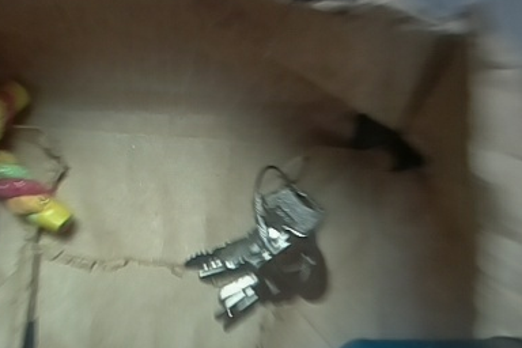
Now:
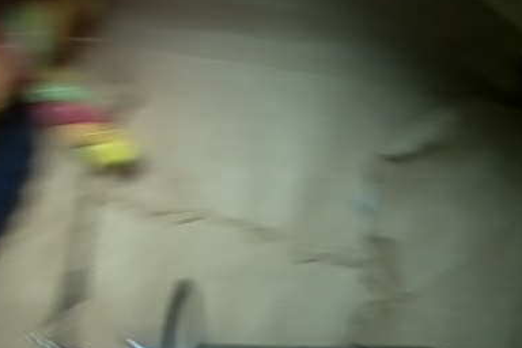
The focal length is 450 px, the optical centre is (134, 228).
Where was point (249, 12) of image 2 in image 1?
[148, 96]
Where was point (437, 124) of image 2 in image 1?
[299, 167]
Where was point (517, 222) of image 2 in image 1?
[368, 233]
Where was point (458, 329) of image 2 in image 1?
[338, 320]
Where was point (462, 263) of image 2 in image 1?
[332, 269]
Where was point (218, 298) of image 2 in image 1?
[152, 324]
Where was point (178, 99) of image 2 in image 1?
[101, 168]
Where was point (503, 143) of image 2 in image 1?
[349, 175]
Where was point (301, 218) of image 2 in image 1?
[207, 251]
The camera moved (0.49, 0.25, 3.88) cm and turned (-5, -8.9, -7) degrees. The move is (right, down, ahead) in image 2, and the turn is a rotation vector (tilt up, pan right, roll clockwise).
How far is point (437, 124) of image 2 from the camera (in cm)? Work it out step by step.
In image 1: (299, 167)
Lens distortion: too large to triangulate
Estimated depth ≈ 15.7 cm
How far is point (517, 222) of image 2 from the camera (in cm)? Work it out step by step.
In image 1: (368, 233)
Lens distortion: too large to triangulate
Estimated depth ≈ 14.7 cm
